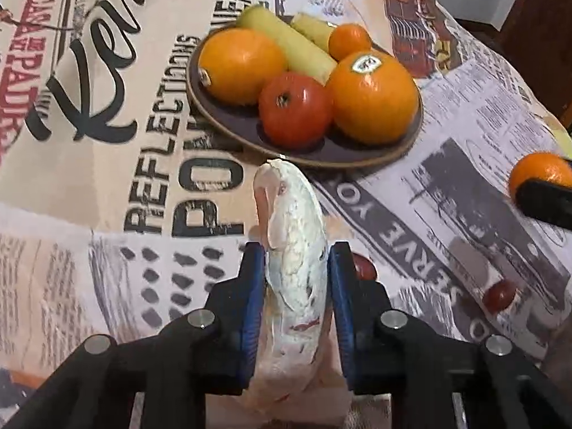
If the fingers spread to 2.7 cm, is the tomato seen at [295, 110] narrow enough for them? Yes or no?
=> No
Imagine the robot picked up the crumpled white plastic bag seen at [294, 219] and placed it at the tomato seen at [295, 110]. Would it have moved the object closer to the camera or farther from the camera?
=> Farther
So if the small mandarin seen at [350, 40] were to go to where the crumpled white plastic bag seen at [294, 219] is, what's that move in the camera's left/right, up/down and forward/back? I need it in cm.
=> Left 4.0 cm, down 11.2 cm, back 13.0 cm
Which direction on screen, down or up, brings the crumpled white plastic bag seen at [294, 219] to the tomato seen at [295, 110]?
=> Up
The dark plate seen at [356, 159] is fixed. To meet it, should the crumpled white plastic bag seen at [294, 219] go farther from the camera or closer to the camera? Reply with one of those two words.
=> Farther
